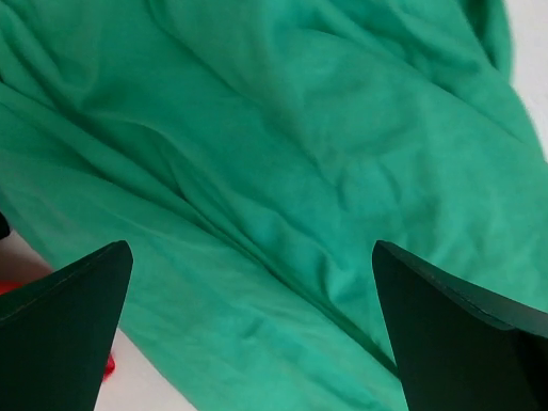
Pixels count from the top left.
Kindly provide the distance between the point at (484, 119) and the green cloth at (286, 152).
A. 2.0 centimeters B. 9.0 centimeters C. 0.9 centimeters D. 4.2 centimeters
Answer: B
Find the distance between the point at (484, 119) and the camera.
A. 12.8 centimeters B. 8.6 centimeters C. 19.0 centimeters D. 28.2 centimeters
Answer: C
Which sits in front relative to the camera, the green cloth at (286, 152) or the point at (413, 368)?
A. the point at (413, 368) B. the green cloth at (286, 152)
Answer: A
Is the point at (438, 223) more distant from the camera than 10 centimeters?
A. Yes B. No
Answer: A
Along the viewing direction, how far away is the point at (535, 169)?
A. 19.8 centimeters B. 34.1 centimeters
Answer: A
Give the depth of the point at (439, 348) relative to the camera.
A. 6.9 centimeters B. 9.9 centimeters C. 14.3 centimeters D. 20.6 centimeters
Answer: B
